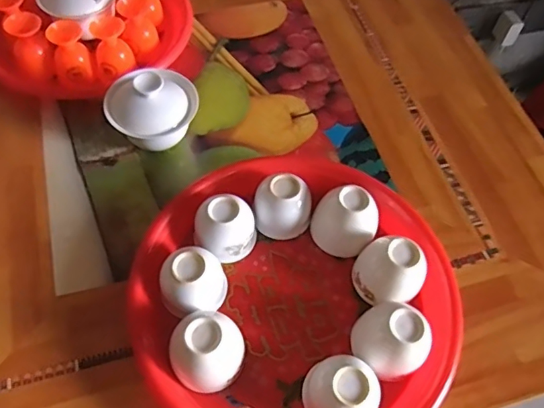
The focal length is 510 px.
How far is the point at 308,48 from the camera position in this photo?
0.593 m

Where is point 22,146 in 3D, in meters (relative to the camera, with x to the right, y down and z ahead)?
(-0.244, -0.056, 0.498)

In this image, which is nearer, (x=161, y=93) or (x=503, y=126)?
(x=161, y=93)

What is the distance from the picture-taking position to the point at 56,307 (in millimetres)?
414

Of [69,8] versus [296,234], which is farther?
[69,8]

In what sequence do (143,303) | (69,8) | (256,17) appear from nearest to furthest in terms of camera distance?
(143,303) < (69,8) < (256,17)

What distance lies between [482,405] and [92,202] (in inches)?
14.46

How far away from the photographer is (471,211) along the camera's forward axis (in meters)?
0.489

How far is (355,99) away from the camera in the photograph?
55.3 cm

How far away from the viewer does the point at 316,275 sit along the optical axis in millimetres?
442

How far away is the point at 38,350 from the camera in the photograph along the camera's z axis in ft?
1.294

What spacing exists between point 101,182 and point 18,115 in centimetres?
12.7

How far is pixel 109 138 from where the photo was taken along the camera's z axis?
1.665 ft

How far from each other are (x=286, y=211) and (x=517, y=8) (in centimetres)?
91.4

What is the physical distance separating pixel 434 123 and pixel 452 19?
0.168 meters

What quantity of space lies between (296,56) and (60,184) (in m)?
0.293

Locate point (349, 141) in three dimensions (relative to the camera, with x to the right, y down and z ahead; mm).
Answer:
(79, -63, 525)

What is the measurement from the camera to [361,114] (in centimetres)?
54.1

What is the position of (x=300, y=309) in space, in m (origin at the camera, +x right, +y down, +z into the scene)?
(0.023, 0.087, 0.425)

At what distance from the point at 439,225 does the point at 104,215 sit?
30.7cm

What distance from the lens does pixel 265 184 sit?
1.453 ft

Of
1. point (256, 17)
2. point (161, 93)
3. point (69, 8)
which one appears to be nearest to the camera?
point (161, 93)

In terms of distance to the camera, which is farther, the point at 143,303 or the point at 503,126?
the point at 503,126
